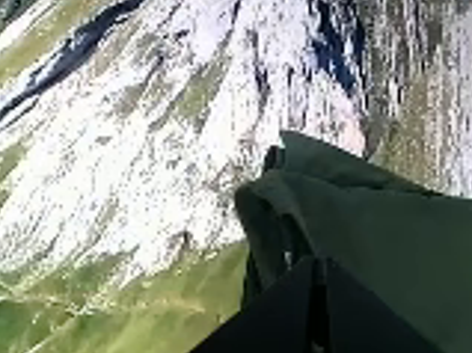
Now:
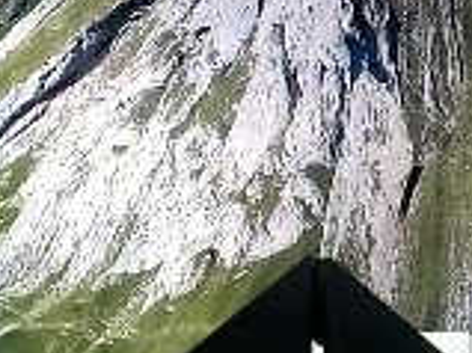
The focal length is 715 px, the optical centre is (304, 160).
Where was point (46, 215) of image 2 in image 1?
[34, 198]
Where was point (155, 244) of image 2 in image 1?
[134, 227]
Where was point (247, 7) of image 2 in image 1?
[223, 13]
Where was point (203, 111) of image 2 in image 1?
[180, 107]
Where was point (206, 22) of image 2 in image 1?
[185, 26]
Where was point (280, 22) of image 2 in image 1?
[253, 27]
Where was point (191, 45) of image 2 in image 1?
[170, 47]
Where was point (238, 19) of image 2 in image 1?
[215, 24]
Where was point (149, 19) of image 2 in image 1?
[133, 22]
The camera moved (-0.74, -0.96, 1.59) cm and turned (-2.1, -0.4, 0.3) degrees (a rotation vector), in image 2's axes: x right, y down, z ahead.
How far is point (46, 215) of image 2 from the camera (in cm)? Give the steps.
Same point in image 1: (34, 198)
Lens distortion: small
Without the rotation = (34, 198) rotated by (2.1, 0.4, -0.3) degrees = (40, 173)
Parallax in y = 173 − 215 = -42 px
Pixels from centre = 173 − 160 = 13 px
Depth = (focal length × move down − pixels from centre × move ahead) ÷ parallax = (715 × (-0.96) − 13 × 1.59) ÷ (-42) = (-686.4 − 20.67) ÷ (-42) = -707.07 ÷ (-42) = 16.8 cm
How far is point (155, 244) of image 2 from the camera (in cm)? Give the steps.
Same point in image 1: (134, 227)
Lens distortion: small
Without the rotation = (134, 227) rotated by (2.1, 0.4, -0.3) degrees = (140, 201)
Parallax in y = 201 − 244 = -43 px
Pixels from centre = 201 − 160 = 41 px
Depth = (focal length × move down − pixels from centre × move ahead) ÷ parallax = (715 × (-0.96) − 41 × 1.59) ÷ (-43) = (-686.4 − 65.19) ÷ (-43) = -751.59 ÷ (-43) = 17.5 cm
